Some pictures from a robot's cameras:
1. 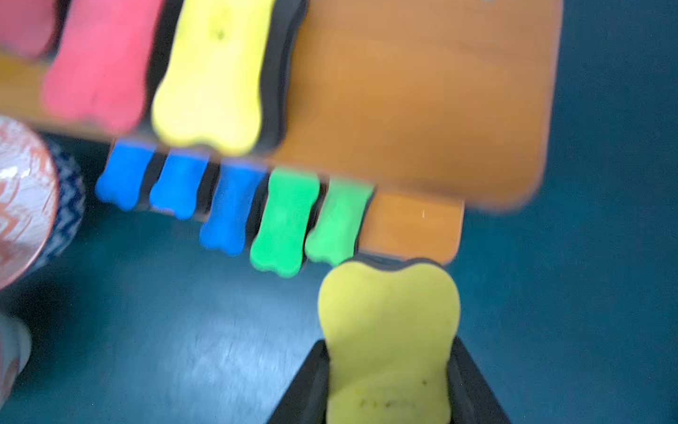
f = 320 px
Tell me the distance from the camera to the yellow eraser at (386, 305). 3.3 in
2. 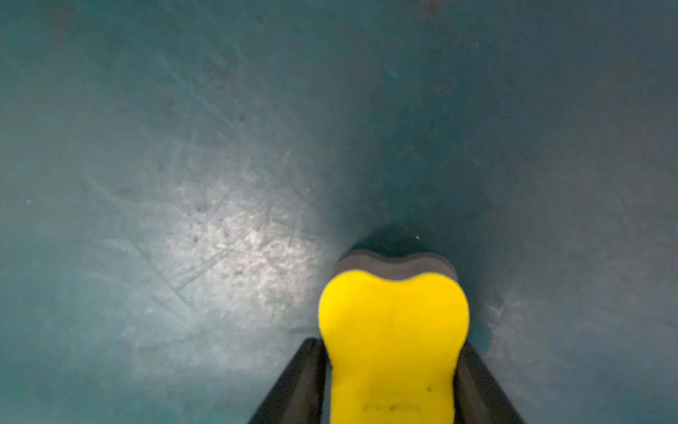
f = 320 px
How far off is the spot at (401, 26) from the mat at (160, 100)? 2.8 in
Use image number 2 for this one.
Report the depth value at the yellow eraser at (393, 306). 3.0 in
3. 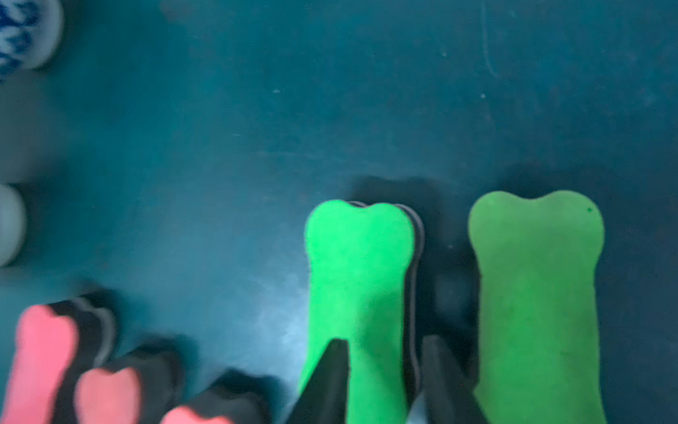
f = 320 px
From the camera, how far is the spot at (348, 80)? 5.2 in
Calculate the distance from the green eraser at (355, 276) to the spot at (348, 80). 3.1 in
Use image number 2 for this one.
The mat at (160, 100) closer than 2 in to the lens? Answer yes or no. no
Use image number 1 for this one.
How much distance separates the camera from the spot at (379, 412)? 3.3 in
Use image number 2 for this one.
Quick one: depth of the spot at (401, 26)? 3.3 in
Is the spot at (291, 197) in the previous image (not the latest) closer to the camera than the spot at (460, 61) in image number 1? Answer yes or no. yes
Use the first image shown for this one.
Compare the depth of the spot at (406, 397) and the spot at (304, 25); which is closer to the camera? the spot at (406, 397)
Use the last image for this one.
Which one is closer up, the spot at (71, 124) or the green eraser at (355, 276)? the green eraser at (355, 276)
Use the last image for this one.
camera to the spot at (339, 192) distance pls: 5.2 in
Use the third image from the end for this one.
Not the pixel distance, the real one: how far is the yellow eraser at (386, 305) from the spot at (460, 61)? 3.7 in
